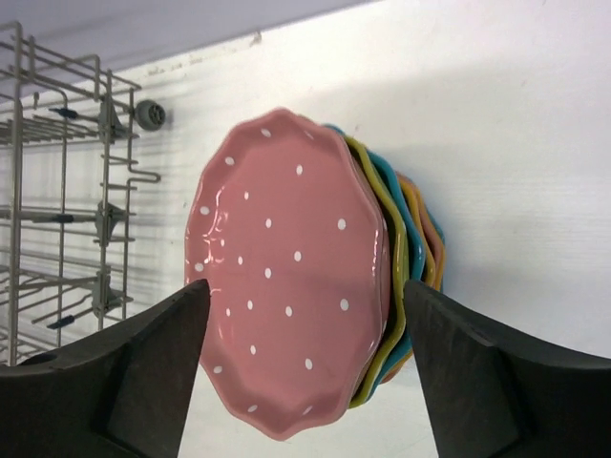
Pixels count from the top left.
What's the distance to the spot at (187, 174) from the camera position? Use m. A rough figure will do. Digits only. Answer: 0.44
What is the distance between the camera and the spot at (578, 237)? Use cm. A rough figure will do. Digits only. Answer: 27
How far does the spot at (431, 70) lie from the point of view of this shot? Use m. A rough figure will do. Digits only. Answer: 0.32
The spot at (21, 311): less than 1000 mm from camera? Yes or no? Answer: Yes.
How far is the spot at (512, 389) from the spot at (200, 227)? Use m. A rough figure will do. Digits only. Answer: 0.24
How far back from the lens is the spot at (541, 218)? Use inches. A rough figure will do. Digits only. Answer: 11
